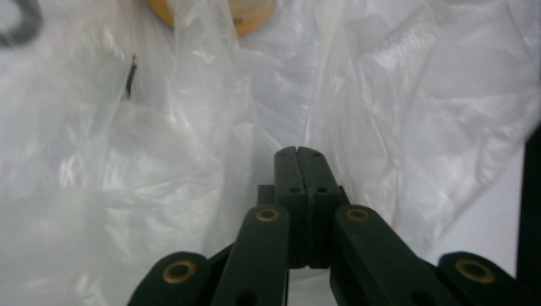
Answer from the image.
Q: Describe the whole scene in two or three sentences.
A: A black gripper with brass-coloured rings at its joints reaches in from the bottom of the photo. Beneath it, crumpled, see-through plastic covers most of a pale surface. Part of a round yellowish-orange object shows at the top edge, with a dark curved shape in the top left corner and a thin dark piece below it.
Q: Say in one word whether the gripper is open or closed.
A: Closed
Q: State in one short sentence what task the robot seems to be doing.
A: The gripper seems to be handling or reaching toward clear plastic sheeting, though the exact task isn't clear.
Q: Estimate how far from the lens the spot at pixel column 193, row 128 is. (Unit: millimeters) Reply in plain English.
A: The spot at pixel column 193, row 128 appears at a camera distance of 160 millimeters.
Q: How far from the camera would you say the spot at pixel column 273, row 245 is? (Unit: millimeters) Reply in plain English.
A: The depth of the spot at pixel column 273, row 245 is 61 millimeters.
